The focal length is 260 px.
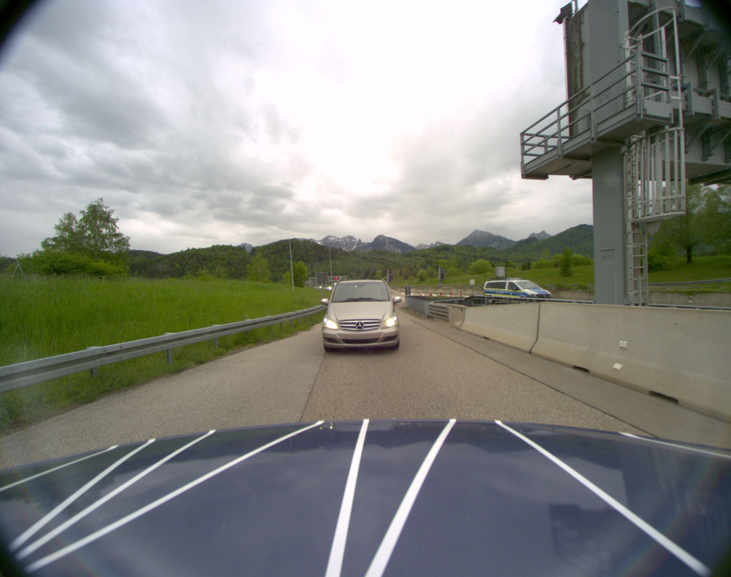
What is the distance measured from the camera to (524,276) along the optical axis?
2207 inches

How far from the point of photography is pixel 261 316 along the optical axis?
13.1 metres

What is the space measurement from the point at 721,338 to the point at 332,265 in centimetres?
4959

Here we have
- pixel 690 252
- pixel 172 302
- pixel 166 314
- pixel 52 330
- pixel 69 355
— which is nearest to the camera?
pixel 69 355

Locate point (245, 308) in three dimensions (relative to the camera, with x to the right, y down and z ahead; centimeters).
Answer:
(-629, 90, 1325)

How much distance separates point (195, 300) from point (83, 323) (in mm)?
4631

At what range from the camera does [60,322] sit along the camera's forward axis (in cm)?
630

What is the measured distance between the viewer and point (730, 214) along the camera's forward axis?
102 ft

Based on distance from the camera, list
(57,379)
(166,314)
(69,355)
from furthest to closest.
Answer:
(166,314), (69,355), (57,379)

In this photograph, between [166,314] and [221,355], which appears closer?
[221,355]

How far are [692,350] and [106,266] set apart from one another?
88.2 ft

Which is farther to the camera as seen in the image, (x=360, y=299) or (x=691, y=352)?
(x=360, y=299)

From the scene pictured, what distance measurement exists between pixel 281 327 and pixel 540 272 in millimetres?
61197

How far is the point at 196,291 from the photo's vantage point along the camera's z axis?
1554 cm

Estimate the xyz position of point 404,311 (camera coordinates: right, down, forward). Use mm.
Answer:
(2760, 1454, 18824)

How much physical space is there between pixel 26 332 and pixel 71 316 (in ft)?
3.01

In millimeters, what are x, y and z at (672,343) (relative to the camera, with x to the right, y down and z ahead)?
(3899, 670, 3274)

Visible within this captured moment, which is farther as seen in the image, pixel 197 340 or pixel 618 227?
pixel 618 227

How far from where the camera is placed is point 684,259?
40016 mm

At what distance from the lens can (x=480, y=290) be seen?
3242cm

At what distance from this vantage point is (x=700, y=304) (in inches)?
569

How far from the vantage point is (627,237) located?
609cm

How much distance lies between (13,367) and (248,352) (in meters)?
4.10
